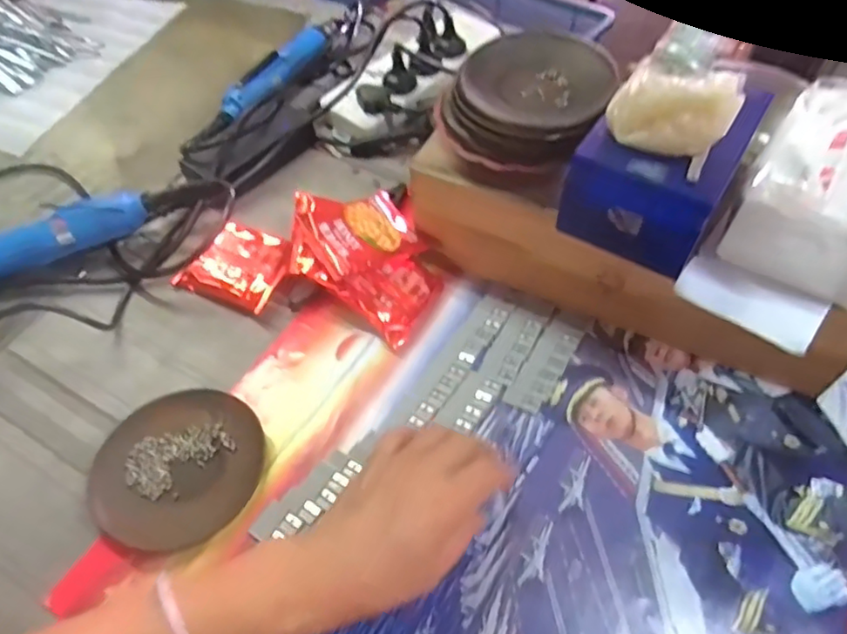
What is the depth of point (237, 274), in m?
0.525
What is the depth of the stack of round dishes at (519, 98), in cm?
45.8
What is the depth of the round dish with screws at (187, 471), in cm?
42.9
